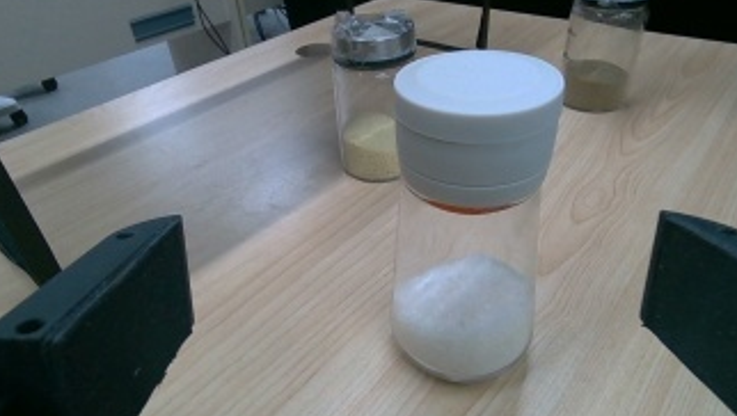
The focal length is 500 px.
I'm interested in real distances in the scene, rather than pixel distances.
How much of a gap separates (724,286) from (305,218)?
33.0 cm

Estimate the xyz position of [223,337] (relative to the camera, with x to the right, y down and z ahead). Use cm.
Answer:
(-8.7, 7.8, 29.9)

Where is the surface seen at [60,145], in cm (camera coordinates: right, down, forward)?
(-32.7, -6.7, 52.4)

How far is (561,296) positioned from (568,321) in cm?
2.0

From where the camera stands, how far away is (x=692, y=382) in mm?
256

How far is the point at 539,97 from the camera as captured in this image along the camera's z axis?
186mm

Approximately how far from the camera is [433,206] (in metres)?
0.21

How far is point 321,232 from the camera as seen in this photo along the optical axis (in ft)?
1.23

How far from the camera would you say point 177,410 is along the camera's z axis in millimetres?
260

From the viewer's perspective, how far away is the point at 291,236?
1.231 ft

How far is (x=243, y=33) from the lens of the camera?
1.83m

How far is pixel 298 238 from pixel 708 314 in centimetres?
30.8

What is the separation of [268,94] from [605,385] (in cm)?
47.5

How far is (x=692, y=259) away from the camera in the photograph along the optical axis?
0.09 metres

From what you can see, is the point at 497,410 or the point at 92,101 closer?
the point at 497,410

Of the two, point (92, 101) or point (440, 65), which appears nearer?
point (440, 65)

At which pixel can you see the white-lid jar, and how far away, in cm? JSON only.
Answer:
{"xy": [465, 213], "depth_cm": 20.8}

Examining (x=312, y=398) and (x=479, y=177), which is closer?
(x=479, y=177)
